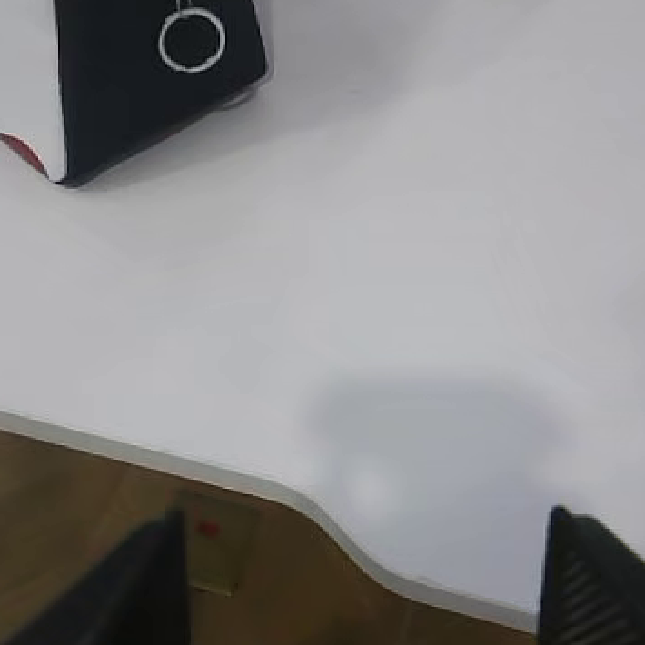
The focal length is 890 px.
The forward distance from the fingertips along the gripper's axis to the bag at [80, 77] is 0.322 meters.
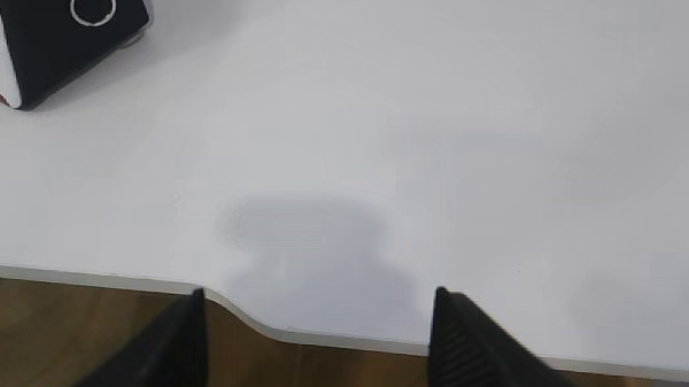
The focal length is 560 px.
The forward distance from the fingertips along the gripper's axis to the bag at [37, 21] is 0.300 meters.
